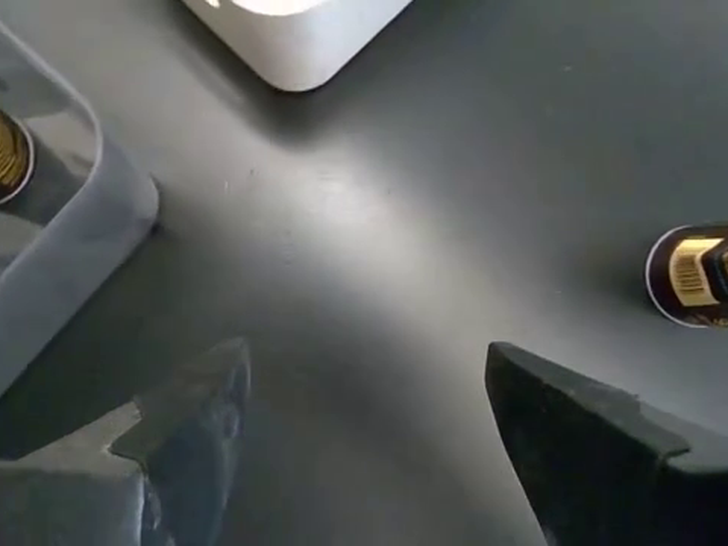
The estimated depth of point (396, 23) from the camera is 0.26 m.
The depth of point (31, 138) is 0.24 m.
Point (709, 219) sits 0.25 m from the camera.
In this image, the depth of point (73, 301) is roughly 0.22 m.
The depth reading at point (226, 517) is 0.23 m.
